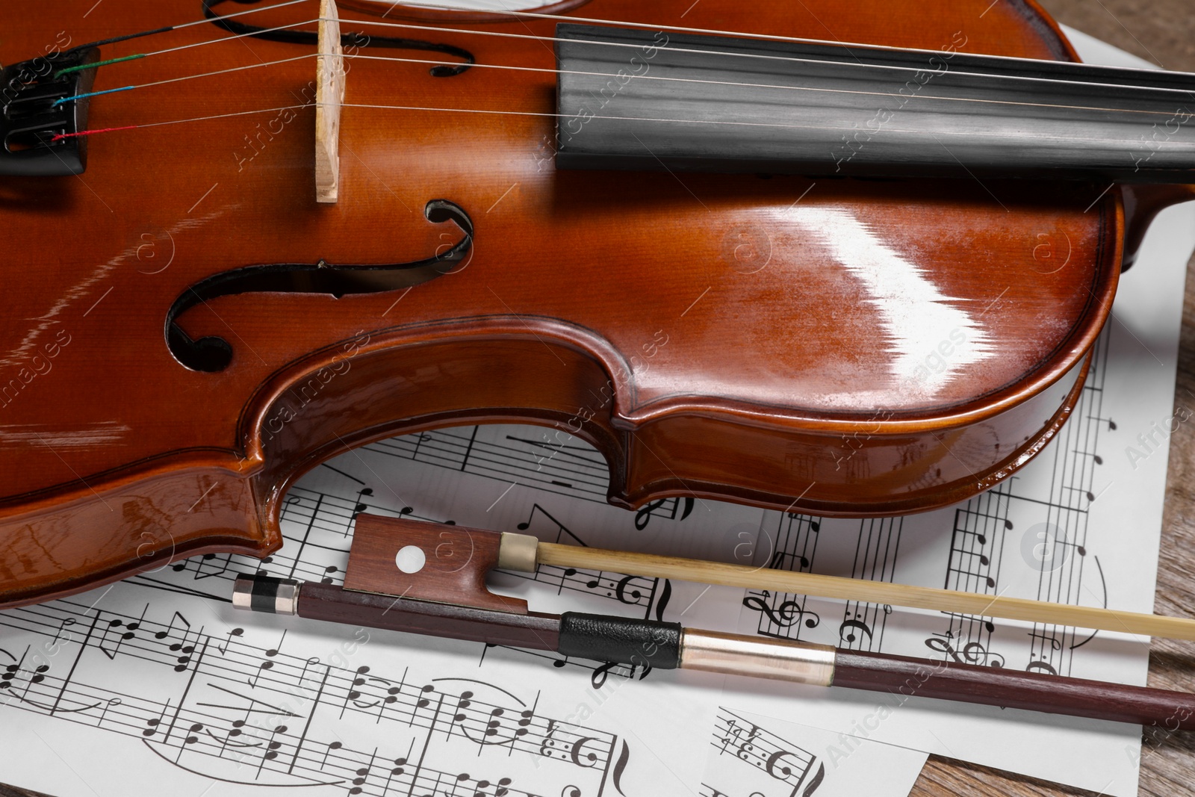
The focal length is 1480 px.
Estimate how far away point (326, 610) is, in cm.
36.4
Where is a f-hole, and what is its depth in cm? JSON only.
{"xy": [310, 283], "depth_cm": 34.3}
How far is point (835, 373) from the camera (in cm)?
34.1
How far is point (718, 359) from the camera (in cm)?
34.1
